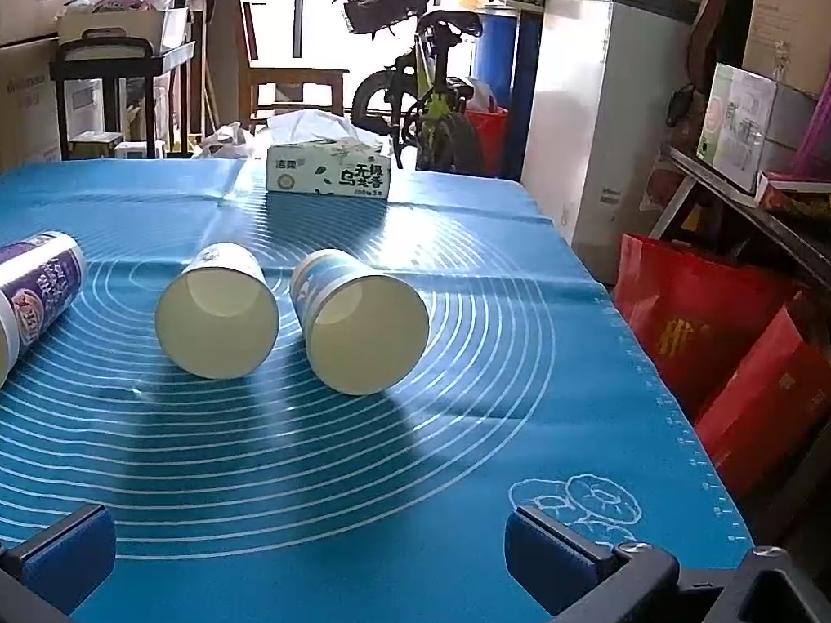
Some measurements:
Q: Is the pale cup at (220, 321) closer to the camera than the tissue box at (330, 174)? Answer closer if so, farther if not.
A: Closer.
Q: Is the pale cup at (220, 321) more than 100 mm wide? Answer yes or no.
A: No.
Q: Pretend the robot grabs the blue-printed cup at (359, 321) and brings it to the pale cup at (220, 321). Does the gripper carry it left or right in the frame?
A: Left.
